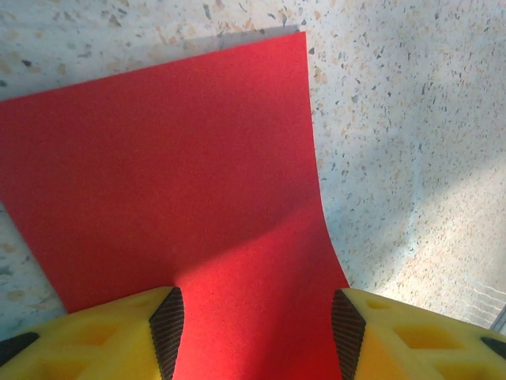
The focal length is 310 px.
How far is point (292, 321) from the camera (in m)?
0.132
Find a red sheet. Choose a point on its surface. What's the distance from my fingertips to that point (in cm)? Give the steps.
Where the fingertips would meet: at (257, 302), depth ≈ 9.3 cm
Red sheet: at (166, 174), depth ≈ 8.5 cm
Ahead = object depth − fingertip depth = 8.5 − 9.3 = -0.8 cm
Right of the fingertips ≈ -2.5 cm
Down from the fingertips ≈ -3.8 cm
Distance = √(ahead² + right² + down²) = √((-0.8)² + (-2.5)² + (-3.8)²) = 4.6 cm
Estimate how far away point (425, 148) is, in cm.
18.1
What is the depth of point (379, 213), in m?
0.163
